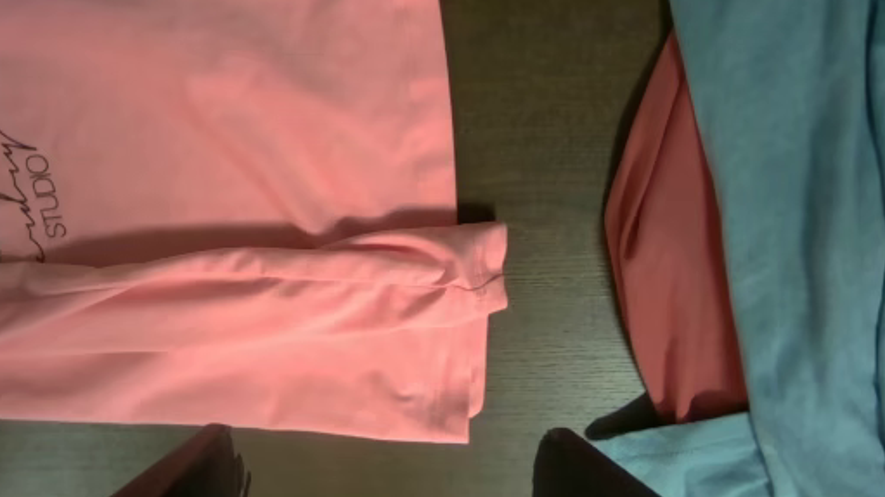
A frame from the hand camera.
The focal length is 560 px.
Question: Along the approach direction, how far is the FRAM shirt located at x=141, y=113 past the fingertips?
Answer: 20.9 centimeters.

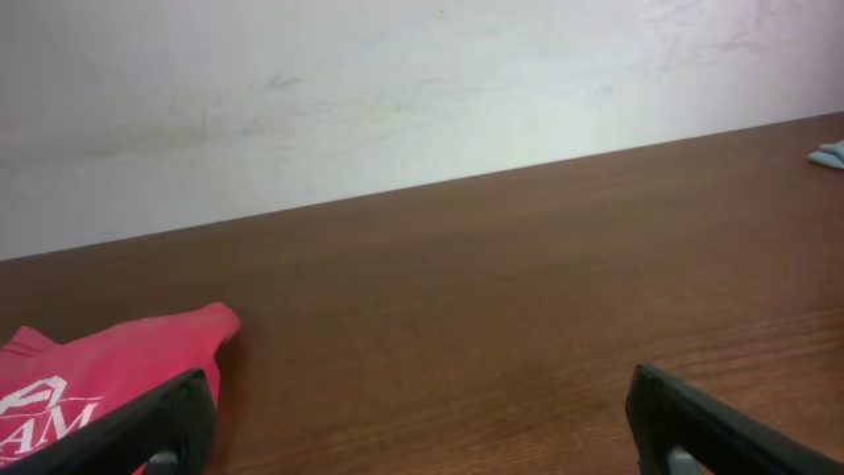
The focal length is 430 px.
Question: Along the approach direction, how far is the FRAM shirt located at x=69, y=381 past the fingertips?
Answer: 14.7 centimeters.

